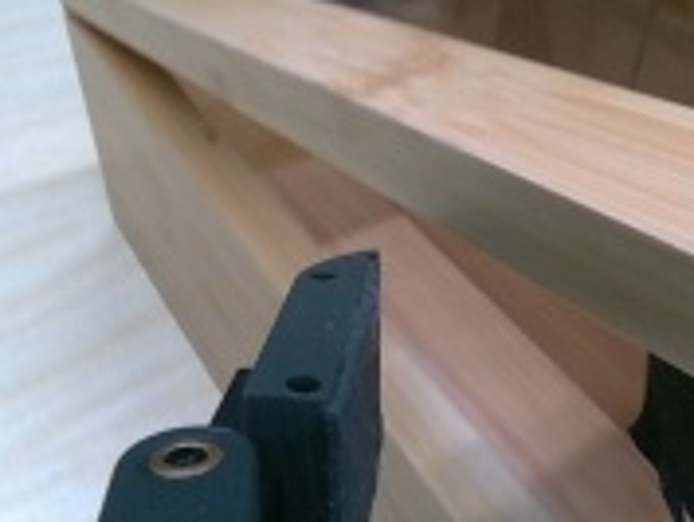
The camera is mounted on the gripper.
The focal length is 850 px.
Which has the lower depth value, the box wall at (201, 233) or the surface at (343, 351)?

the surface at (343, 351)

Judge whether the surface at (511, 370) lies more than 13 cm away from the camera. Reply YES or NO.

YES

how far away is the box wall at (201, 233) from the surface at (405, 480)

9.5 cm

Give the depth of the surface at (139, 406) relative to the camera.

23.4 cm

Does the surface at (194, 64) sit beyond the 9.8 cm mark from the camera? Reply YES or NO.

YES

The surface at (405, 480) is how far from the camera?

12.8 cm

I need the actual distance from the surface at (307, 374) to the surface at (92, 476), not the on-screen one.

15.7 cm

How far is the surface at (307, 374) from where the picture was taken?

7.8 cm

